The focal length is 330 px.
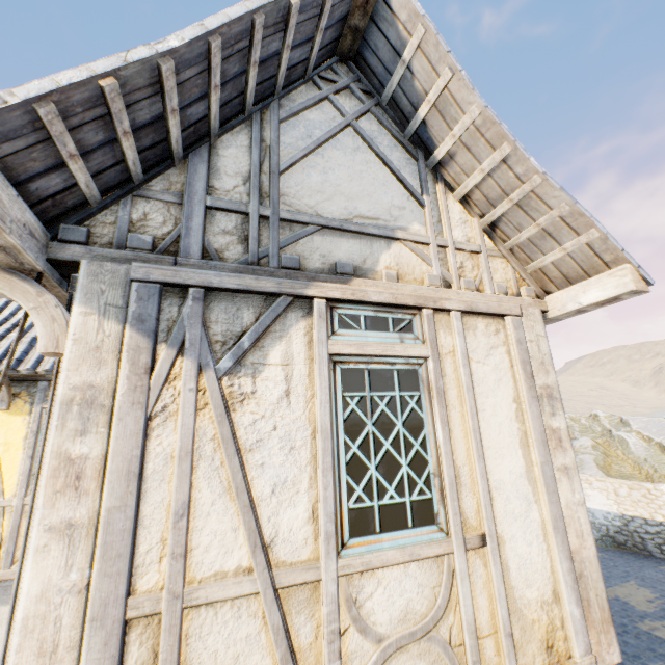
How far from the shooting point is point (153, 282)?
7.23ft

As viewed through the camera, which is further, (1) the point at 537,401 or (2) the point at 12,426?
(2) the point at 12,426

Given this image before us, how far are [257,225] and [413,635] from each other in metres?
3.13

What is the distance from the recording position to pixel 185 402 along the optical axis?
6.82 ft

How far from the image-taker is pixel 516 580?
2.55m

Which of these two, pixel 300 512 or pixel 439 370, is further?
pixel 439 370

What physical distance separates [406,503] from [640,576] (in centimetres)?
1713

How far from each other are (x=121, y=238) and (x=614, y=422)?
3162 centimetres

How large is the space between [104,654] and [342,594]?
50.5 inches

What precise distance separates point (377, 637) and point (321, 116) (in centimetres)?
431

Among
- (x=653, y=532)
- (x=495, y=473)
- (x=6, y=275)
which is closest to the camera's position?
(x=6, y=275)

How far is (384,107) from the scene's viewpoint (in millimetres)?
3652

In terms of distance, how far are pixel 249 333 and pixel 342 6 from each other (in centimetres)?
314

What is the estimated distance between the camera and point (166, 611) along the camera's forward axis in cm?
177

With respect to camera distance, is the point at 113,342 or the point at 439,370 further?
the point at 439,370

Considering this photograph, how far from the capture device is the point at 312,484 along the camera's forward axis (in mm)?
2236

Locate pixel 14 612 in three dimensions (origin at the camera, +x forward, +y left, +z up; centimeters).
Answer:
(178, 171, -150)

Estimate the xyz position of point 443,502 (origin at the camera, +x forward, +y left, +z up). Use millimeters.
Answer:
(2521, -839, -1288)

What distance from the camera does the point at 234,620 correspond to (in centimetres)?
189

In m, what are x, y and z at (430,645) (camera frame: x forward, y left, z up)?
(2.21, -0.65, -2.08)

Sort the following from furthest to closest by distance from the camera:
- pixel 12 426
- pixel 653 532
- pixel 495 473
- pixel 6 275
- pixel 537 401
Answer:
pixel 653 532 > pixel 12 426 > pixel 537 401 > pixel 495 473 > pixel 6 275

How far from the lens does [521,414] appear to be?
3.02 meters

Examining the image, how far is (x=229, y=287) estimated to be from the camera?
2367 mm
